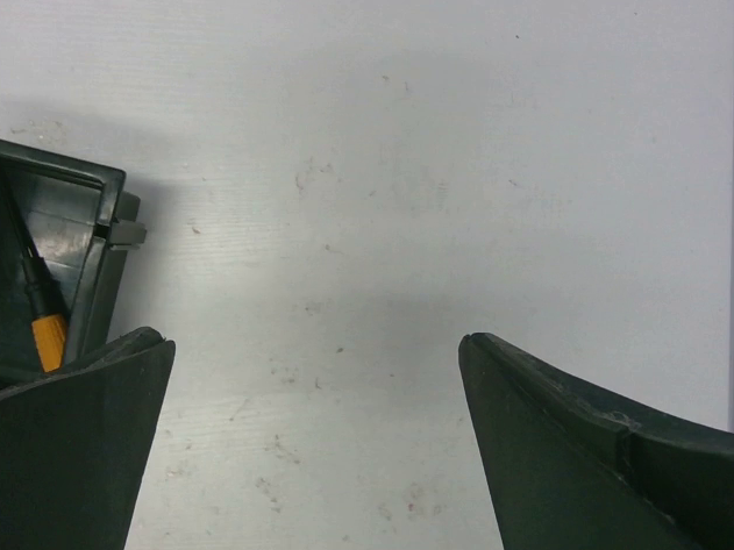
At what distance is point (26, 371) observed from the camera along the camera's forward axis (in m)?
0.327

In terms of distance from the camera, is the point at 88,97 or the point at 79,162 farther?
the point at 88,97

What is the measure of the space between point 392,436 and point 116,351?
29.4 cm

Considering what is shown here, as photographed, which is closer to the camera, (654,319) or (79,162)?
(79,162)

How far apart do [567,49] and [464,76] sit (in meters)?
0.082

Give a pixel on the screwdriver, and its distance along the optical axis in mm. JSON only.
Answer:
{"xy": [45, 337], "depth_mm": 309}

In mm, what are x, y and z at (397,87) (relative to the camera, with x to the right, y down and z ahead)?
(21, -135, 365)

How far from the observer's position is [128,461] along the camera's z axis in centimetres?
11.5

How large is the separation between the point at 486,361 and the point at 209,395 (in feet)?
0.891

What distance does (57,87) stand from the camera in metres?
0.322

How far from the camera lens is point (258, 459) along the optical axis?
0.360 m

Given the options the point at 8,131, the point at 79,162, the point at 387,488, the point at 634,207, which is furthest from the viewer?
the point at 634,207

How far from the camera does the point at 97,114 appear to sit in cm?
32.8

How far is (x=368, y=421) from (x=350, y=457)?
3.0cm

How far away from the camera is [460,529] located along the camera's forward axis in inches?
15.38

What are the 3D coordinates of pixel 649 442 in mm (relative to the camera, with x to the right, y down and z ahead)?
(37, 22, 69)

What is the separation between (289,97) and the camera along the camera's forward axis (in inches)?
13.82

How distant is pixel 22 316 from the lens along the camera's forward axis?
32.5 centimetres
